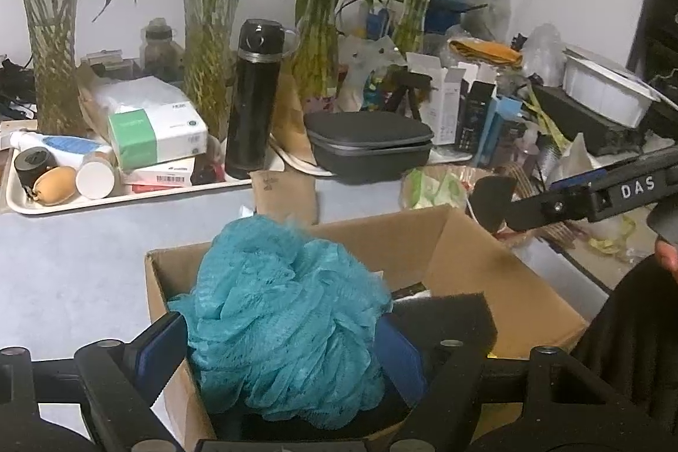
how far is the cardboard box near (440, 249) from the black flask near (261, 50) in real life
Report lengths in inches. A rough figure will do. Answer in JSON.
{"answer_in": 14}
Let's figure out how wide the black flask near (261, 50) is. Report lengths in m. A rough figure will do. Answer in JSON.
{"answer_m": 0.06}
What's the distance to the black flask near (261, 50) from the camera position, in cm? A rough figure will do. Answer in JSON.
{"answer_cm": 55}
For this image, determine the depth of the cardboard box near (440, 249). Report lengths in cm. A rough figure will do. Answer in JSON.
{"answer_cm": 37}
